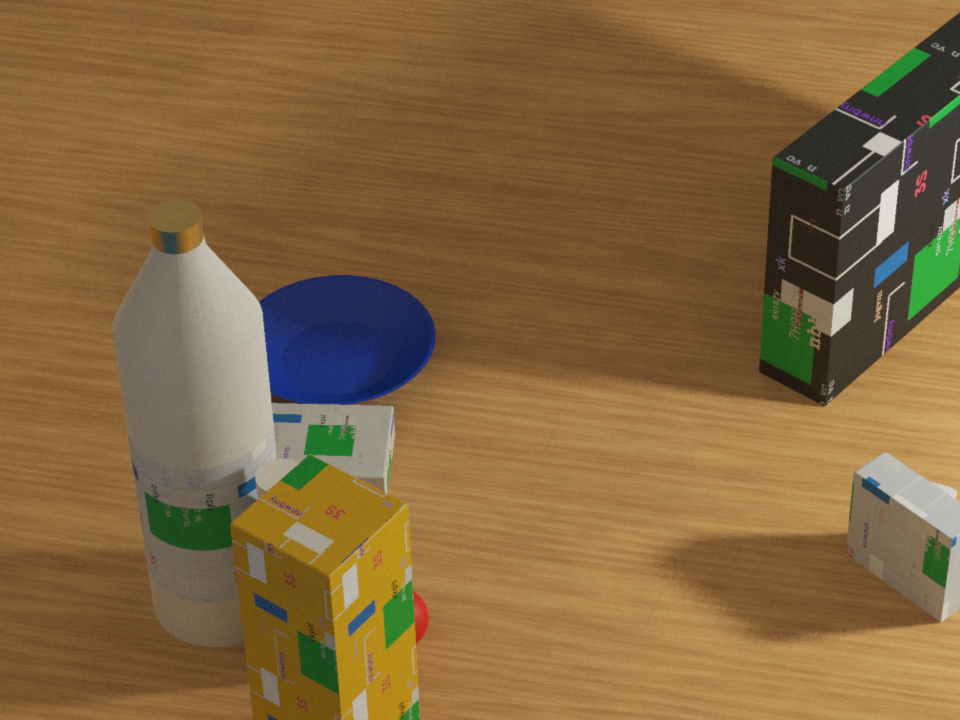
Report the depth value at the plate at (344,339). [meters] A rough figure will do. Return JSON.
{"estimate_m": 1.9}

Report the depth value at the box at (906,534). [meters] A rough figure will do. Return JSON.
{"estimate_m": 1.6}

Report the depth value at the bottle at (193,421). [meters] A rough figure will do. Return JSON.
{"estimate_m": 1.5}

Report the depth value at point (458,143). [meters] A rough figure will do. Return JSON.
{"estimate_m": 2.1}

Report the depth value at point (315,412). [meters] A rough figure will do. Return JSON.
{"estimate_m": 1.8}

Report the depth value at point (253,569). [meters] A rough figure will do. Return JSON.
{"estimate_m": 1.4}

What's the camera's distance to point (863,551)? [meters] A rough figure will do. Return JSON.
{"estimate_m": 1.7}

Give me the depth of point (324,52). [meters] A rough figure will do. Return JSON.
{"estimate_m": 2.2}

